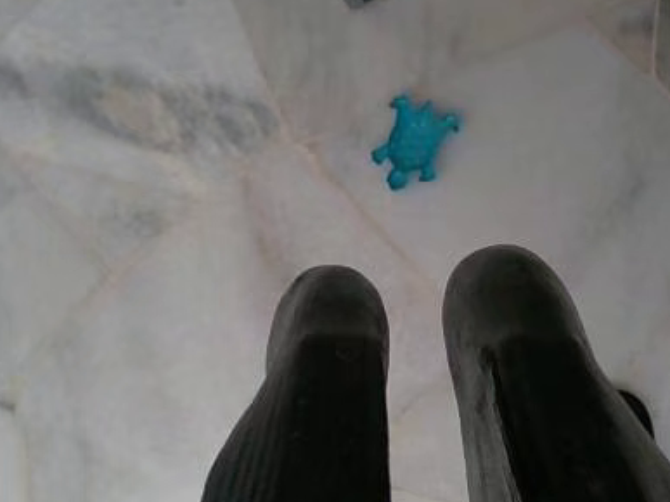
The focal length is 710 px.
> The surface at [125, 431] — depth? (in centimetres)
Estimated at 78.7 cm.
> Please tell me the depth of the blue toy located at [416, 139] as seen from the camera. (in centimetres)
Depth: 71.7 cm.
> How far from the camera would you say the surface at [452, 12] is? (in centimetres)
The depth is 73.4 cm.
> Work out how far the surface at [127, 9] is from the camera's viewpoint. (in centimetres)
83.6 cm from the camera.
